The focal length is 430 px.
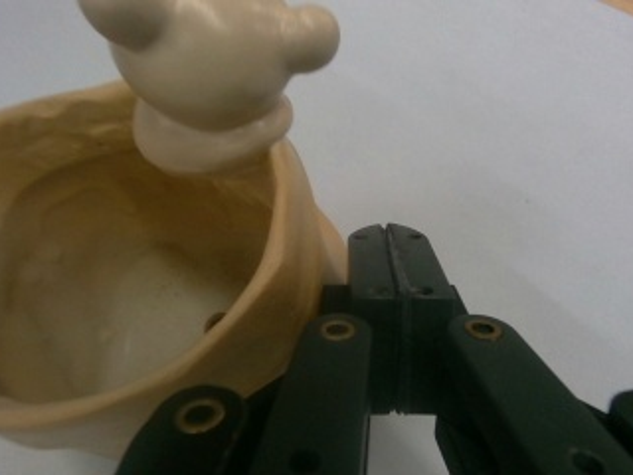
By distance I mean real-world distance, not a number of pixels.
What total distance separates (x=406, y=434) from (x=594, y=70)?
0.166 meters

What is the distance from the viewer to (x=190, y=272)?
139 millimetres

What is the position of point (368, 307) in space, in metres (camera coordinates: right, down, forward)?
(0.010, 0.013, 0.078)

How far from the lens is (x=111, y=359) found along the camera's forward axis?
12.3 centimetres

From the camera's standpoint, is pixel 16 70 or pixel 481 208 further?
pixel 16 70

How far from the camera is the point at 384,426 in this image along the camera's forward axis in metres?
0.122

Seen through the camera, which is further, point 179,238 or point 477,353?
point 179,238

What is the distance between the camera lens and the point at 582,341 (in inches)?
4.90

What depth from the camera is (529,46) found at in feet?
0.611

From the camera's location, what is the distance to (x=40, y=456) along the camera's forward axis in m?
0.133

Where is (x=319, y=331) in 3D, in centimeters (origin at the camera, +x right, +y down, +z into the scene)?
(0.1, 1.5, 7.0)

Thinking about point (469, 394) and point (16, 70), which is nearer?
point (469, 394)

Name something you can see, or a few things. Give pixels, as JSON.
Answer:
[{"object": "cup wall", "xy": [297, 238]}]

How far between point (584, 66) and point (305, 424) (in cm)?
19.6

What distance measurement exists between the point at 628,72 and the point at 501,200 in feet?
0.289

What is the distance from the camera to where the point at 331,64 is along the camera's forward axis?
0.646 feet

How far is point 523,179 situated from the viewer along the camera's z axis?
0.154 m

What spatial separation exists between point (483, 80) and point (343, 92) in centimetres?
6.1
